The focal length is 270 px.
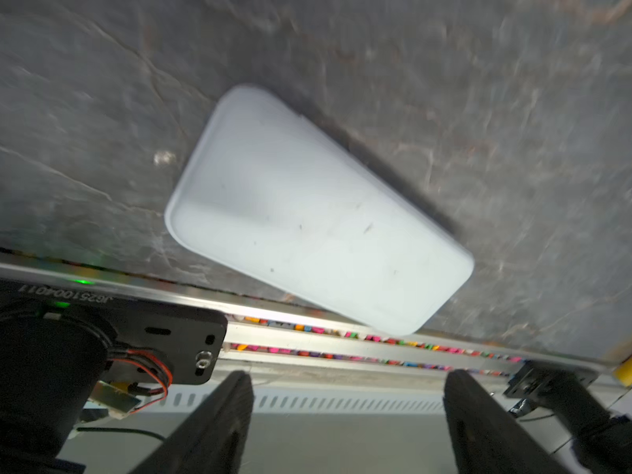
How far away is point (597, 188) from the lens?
8.49 inches

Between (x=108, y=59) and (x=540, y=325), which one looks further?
(x=540, y=325)

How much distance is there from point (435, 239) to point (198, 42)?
17.1cm

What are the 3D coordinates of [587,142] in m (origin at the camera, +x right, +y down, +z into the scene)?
(0.220, -0.072, 0.191)

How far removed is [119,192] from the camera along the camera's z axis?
162 mm

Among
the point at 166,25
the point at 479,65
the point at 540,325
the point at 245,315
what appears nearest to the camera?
the point at 166,25

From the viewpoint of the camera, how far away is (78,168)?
154mm

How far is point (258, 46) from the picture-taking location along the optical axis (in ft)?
0.449

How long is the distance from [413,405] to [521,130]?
0.327 metres

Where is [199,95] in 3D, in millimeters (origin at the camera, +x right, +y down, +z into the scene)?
(-59, -69, 144)

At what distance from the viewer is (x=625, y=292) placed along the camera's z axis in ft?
1.006

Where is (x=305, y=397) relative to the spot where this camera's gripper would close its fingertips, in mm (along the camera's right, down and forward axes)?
(-20, 111, 194)

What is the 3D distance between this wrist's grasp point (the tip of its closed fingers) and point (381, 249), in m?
0.096

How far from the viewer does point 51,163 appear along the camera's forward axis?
0.151 meters

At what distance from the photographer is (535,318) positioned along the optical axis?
297 mm

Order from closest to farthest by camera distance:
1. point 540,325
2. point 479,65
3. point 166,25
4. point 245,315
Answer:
point 166,25 < point 479,65 < point 245,315 < point 540,325

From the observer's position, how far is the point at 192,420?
7.6 centimetres

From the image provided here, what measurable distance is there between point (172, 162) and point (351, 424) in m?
0.339

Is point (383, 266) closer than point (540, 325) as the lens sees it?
Yes

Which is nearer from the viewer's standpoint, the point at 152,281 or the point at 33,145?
the point at 33,145

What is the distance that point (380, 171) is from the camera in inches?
7.02

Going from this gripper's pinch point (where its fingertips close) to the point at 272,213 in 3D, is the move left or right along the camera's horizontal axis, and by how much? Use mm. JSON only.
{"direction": "left", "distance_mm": 34}

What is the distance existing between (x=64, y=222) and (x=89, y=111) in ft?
0.207

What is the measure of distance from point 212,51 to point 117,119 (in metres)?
0.058

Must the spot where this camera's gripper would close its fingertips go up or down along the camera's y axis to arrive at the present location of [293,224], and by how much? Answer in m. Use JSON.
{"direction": "up", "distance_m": 0.056}

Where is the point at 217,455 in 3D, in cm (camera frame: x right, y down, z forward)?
(-2.8, 6.0, 8.2)

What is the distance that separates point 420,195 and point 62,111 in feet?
0.681
